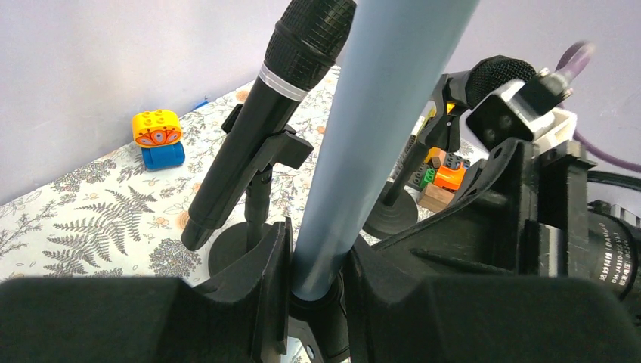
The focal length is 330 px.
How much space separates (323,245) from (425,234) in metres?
0.08

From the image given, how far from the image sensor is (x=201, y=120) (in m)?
0.57

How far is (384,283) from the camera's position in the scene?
77 mm

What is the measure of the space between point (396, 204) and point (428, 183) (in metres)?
0.07

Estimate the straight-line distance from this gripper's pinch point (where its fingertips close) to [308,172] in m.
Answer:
0.40

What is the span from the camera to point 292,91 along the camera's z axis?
0.22 metres

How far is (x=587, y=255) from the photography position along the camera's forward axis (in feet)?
0.48

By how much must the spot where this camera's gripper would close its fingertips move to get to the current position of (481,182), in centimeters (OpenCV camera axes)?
(9.1, -2.0, 3.0)

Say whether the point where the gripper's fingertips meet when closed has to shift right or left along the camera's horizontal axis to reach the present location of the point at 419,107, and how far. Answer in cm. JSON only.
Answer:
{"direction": "right", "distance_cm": 2.2}

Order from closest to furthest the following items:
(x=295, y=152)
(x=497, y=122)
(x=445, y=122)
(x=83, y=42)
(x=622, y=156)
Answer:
1. (x=497, y=122)
2. (x=295, y=152)
3. (x=445, y=122)
4. (x=83, y=42)
5. (x=622, y=156)

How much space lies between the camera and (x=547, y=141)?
18.8 centimetres

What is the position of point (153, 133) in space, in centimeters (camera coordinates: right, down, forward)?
(-23.4, -7.1, 44.7)

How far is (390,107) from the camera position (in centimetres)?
6.5

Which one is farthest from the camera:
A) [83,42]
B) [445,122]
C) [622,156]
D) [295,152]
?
[622,156]

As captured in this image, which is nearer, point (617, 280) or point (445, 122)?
point (617, 280)

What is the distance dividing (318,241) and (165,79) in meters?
0.51

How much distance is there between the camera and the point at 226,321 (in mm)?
48

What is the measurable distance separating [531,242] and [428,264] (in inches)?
1.90

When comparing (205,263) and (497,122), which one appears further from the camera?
(205,263)

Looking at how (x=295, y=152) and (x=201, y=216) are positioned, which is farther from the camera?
(x=295, y=152)

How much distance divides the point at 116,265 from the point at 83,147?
0.19 meters

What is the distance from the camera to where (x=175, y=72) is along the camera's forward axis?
515mm

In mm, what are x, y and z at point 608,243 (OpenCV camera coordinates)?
(141, 29, 158)

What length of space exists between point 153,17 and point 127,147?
0.20 meters

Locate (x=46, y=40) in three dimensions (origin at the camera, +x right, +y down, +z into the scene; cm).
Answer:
(-30.1, -15.8, 35.2)

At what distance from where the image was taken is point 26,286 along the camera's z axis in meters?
0.03

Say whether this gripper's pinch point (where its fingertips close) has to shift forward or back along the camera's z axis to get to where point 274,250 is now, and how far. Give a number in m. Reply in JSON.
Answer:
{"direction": "back", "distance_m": 0.044}
